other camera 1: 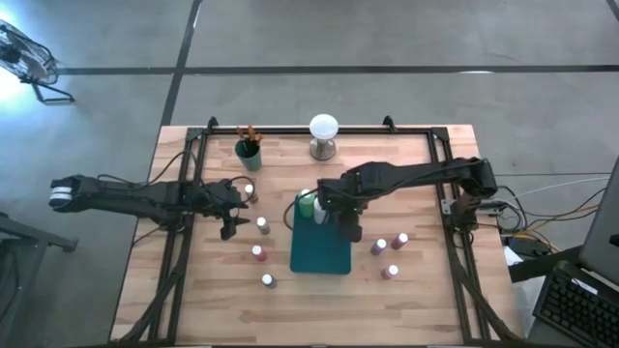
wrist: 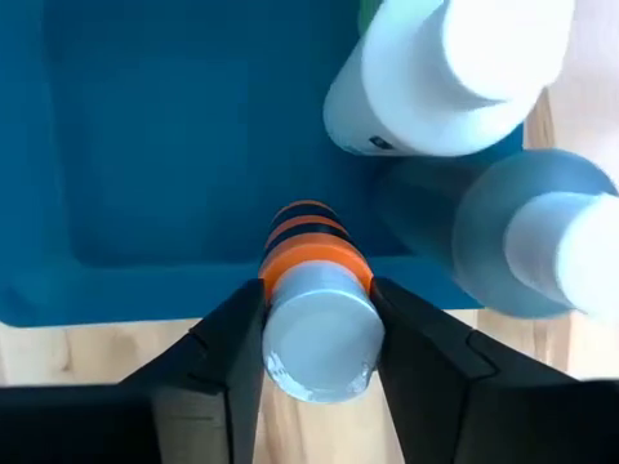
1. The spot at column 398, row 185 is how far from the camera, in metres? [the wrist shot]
0.192 m
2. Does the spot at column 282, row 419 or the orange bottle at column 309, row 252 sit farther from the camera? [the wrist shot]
the spot at column 282, row 419
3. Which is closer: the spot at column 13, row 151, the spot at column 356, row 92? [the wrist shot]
the spot at column 356, row 92
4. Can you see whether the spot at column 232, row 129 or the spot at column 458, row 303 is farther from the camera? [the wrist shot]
the spot at column 232, row 129
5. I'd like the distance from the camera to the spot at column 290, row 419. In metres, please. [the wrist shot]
0.279 m
